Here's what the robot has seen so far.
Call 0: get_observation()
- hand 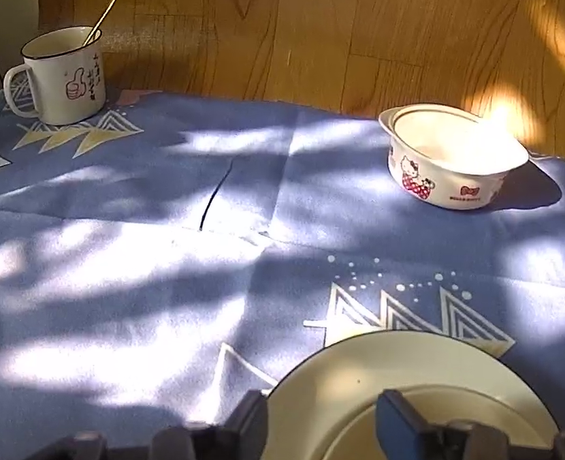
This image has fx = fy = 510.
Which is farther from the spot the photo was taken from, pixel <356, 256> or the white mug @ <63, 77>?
The white mug @ <63, 77>.
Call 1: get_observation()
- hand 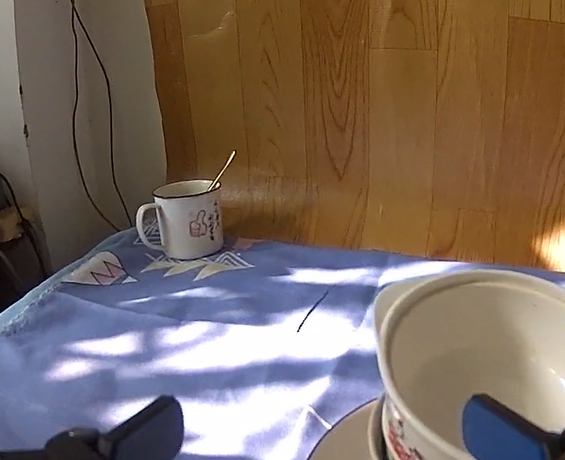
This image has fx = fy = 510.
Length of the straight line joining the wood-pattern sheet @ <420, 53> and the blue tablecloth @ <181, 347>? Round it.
Around 47 centimeters.
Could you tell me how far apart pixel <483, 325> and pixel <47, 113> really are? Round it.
Around 74 centimeters.
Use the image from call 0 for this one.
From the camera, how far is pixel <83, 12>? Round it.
Around 60 centimeters.
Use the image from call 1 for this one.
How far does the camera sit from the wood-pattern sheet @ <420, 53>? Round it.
Around 63 centimeters.
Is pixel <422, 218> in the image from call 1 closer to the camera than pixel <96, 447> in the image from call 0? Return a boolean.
False
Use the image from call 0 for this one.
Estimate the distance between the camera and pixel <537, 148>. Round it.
Around 58 centimeters.
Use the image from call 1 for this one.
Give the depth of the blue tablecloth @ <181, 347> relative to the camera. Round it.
Around 47 centimeters.
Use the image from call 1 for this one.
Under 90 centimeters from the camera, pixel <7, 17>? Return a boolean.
True
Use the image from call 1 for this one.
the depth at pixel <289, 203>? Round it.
Around 76 centimeters.
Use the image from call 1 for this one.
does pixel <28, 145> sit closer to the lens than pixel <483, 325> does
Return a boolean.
False
